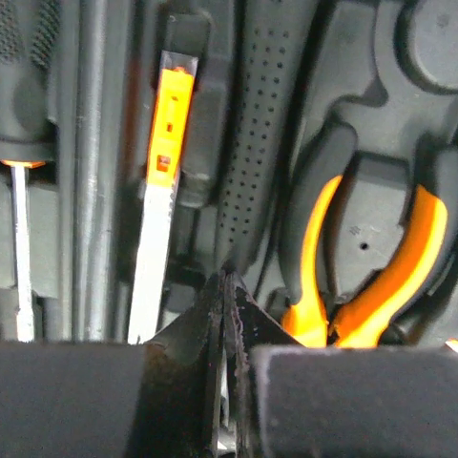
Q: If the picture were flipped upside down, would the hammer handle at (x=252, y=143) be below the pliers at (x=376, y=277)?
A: Yes
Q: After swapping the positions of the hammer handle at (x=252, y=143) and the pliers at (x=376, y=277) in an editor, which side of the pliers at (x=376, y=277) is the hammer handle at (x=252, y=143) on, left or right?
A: Right
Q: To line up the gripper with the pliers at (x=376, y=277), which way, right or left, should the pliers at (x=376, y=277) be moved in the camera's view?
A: Left
